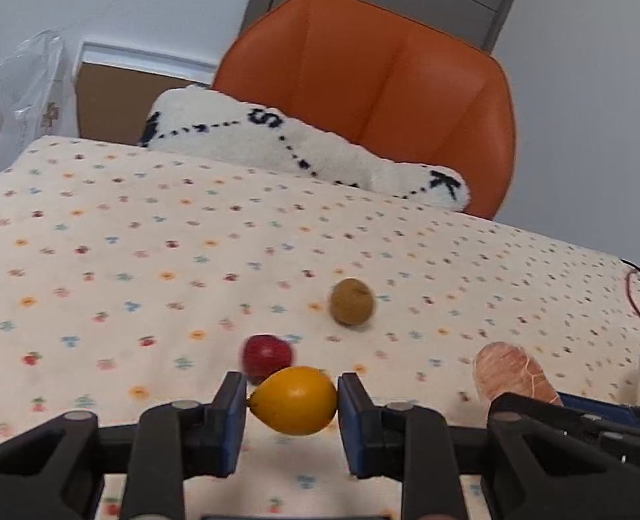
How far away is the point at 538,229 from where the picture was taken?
1.353m

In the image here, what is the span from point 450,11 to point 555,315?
1.480 metres

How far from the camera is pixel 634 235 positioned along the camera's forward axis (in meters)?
1.030

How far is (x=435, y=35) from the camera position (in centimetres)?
74.6

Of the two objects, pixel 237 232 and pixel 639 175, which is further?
pixel 639 175

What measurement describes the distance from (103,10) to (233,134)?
102.8 cm

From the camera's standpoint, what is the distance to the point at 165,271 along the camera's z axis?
10.54 inches

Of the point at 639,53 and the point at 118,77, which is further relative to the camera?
the point at 118,77

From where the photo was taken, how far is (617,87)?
3.620 feet

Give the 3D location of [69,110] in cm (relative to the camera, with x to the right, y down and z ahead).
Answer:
(-73.0, -44.4, 126.4)

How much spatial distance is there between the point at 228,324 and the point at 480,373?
5.02 inches

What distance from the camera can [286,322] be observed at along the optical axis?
0.270m

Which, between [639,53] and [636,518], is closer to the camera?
[636,518]

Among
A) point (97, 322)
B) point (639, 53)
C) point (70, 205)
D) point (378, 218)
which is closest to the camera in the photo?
point (97, 322)

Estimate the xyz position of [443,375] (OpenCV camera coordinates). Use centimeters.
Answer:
(7.3, 6.7, 27.8)

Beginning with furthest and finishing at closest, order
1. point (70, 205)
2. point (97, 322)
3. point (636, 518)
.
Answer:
point (70, 205), point (97, 322), point (636, 518)

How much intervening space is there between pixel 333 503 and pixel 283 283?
14.3 cm

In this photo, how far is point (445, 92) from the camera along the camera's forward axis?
0.724 m

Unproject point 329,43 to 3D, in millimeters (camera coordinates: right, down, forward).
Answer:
(18, -340, 724)

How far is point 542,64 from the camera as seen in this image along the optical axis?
4.533 ft

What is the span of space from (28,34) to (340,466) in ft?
5.261

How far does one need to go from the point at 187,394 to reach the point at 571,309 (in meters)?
0.357

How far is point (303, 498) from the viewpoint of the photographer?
18.2 cm
